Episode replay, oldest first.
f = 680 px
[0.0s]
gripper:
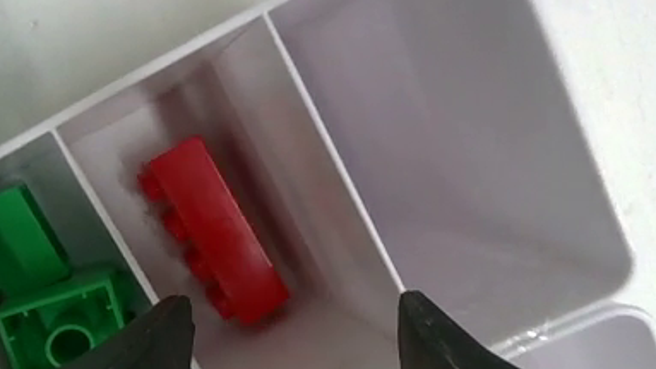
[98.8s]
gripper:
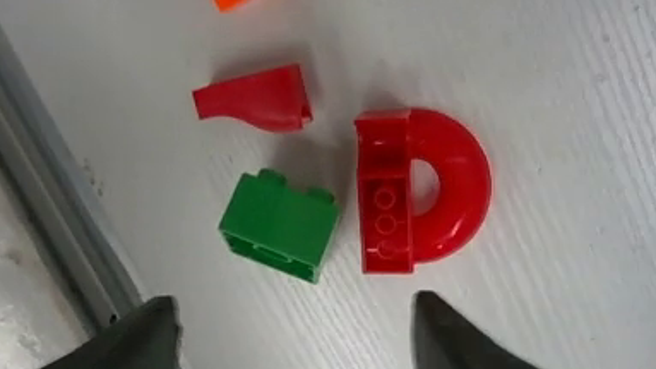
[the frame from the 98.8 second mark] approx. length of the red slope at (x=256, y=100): 3 cm
